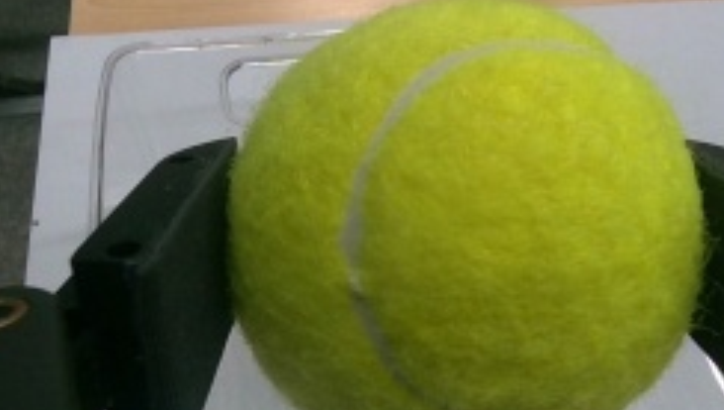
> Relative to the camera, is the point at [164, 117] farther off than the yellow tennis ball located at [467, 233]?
yep
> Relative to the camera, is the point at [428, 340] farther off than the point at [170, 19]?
nope
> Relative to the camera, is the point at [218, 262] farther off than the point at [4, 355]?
yep
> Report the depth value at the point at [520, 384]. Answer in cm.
8.0
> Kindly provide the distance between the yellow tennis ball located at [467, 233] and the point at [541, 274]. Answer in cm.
1.1
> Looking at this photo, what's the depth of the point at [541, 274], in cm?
7.7
